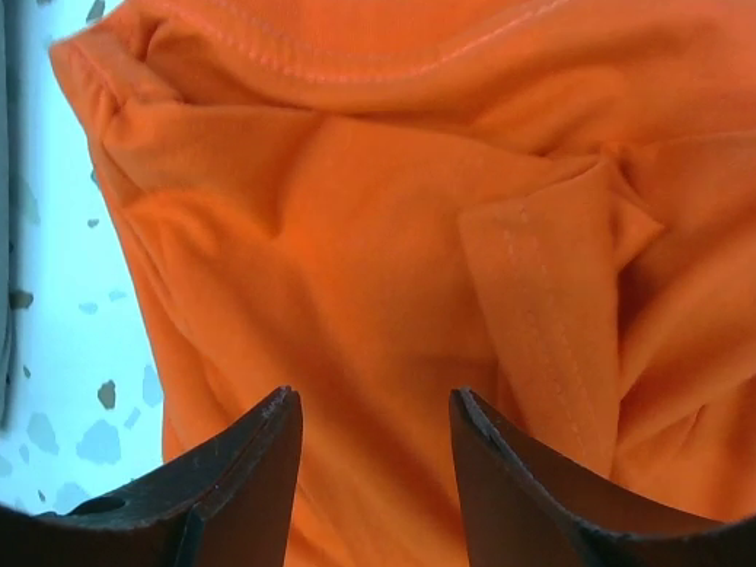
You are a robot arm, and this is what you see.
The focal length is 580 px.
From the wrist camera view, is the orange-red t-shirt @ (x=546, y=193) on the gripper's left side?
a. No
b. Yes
a

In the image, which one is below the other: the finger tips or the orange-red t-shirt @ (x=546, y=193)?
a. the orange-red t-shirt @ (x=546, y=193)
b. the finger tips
b

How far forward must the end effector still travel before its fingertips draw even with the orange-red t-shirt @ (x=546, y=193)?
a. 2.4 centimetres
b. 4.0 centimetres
b

